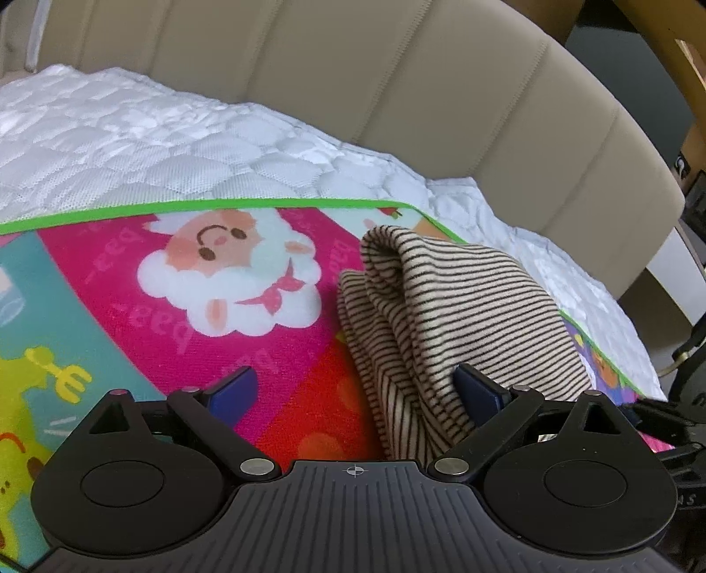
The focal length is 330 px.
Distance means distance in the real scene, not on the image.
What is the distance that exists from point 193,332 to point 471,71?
47.3 cm

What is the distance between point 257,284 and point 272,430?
89 millimetres

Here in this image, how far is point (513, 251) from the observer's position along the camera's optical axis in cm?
41.6

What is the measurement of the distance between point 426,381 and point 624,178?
2.058ft

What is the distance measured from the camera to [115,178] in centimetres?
20.4

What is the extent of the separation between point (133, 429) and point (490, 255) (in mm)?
179

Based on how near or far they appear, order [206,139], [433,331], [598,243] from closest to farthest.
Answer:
[433,331] → [206,139] → [598,243]

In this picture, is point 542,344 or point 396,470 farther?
point 542,344

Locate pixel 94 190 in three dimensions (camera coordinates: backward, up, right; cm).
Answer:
(-18.5, 7.8, -19.8)

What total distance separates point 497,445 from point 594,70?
104.2cm

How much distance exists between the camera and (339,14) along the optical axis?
0.331m

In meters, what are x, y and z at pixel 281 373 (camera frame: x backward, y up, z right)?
(-0.159, -0.040, -0.036)

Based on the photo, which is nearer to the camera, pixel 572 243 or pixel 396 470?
pixel 396 470

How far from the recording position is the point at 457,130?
0.431 metres

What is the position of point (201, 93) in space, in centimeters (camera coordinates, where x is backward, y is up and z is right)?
(-39.5, 30.1, -23.1)

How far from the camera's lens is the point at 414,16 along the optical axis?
1.081 ft

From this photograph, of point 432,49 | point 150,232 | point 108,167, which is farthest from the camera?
point 432,49

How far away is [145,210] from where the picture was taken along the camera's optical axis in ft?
0.626

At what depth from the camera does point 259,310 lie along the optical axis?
0.588 feet

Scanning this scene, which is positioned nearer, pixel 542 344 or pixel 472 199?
pixel 542 344

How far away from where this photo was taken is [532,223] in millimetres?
519

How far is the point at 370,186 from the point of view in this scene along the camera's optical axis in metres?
0.374

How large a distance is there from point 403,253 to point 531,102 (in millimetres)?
448
